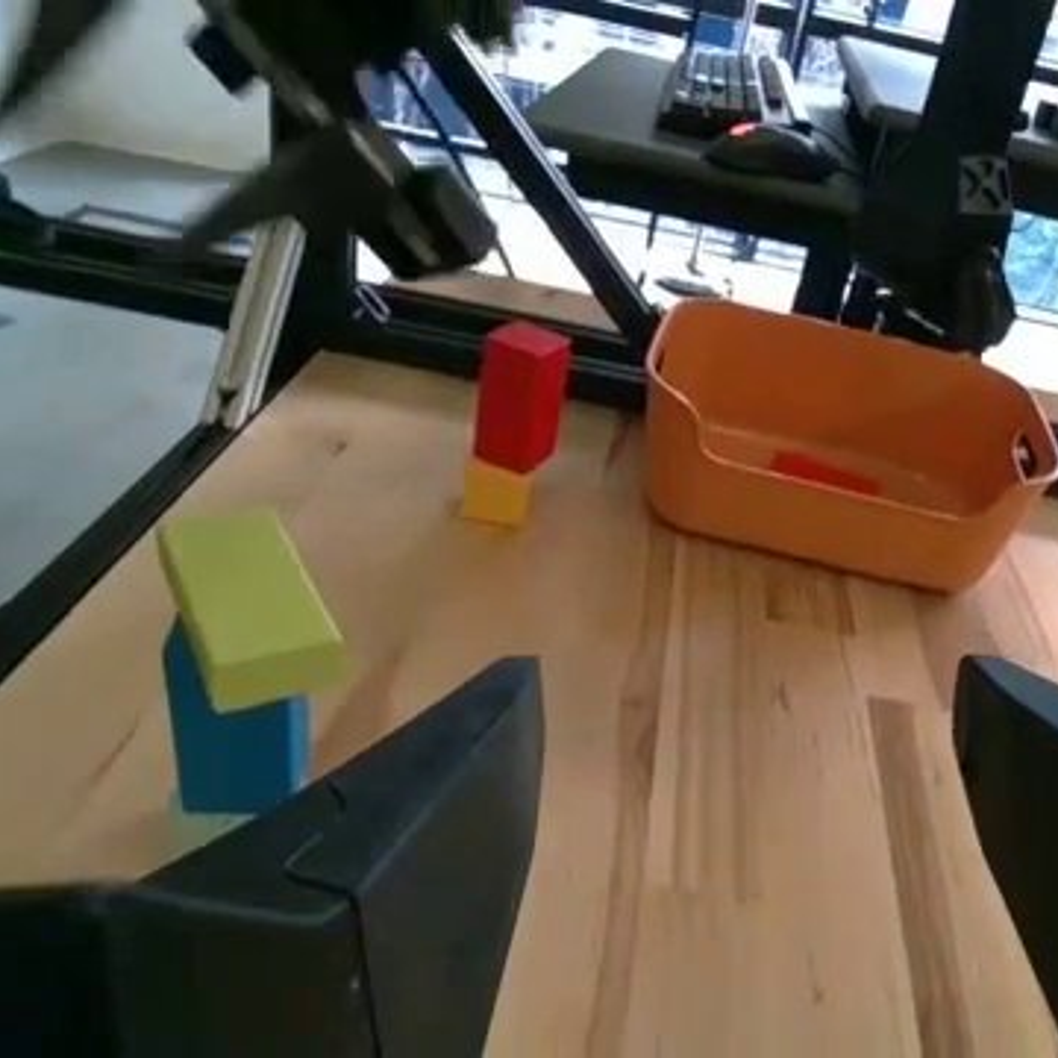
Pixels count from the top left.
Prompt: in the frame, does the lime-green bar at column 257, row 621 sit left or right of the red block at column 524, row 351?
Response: Left.

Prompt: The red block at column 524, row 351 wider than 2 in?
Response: Nope.

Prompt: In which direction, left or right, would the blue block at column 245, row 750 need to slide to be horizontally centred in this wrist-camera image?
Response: Right.

